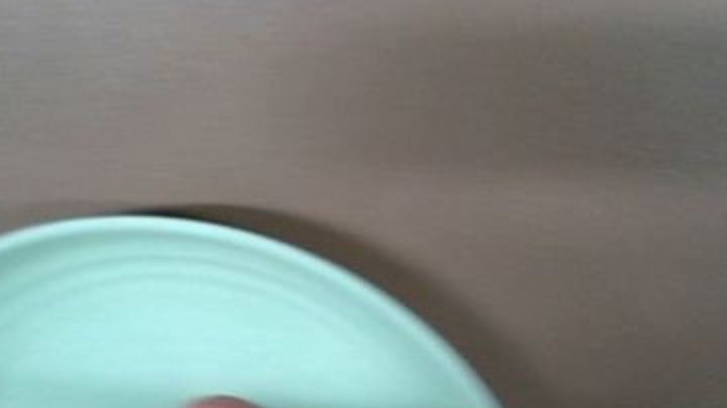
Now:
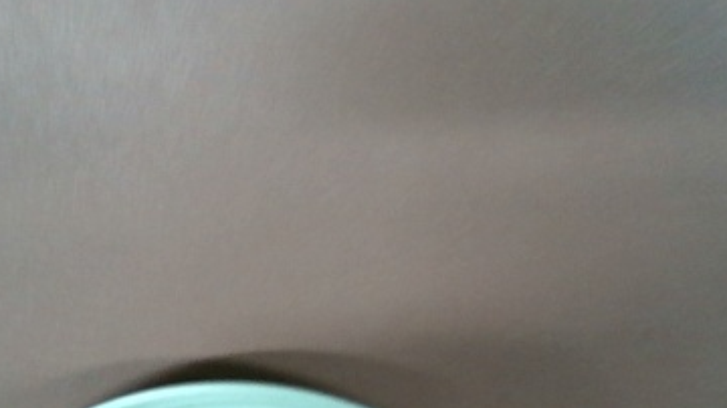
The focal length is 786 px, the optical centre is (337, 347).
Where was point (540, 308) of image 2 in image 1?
[561, 180]
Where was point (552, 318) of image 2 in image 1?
[574, 195]
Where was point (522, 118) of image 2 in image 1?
out of view
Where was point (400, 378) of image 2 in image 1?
[386, 253]
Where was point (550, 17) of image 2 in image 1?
out of view
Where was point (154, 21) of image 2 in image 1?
out of view
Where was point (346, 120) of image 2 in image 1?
out of view
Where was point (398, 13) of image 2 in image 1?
out of view
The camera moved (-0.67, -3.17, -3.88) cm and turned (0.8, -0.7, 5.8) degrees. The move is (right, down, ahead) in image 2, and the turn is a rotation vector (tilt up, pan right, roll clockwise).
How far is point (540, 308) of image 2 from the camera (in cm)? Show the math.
Match in image 1: (561, 180)
Lens distortion: small
Without the rotation = (561, 180) rotated by (-0.8, 0.7, -5.8) degrees = (553, 169)
Disparity in y = 169 - 308 = -139 px
Pixels from centre = 169 - 347 = -178 px
Depth = (focal length * move down - pixels from centre * move ahead) / disparity = (786 * (-3.17) - (-178) * (-3.88)) / (-139) = (-2491.62 - 690.64) / (-139) = -3182.26 / (-139) = 22.9 cm
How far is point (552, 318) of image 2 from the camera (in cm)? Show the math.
Match in image 1: (574, 195)
Lens distortion: small
Without the rotation = (574, 195) rotated by (-0.8, 0.7, -5.8) degrees = (568, 182)
Disparity in y = 182 - 318 = -136 px
Pixels from centre = 182 - 347 = -165 px
Depth = (focal length * move down - pixels from centre * move ahead) / disparity = (786 * (-3.17) - (-165) * (-3.88)) / (-136) = (-2491.62 - 640.2) / (-136) = -3131.82 / (-136) = 23.0 cm
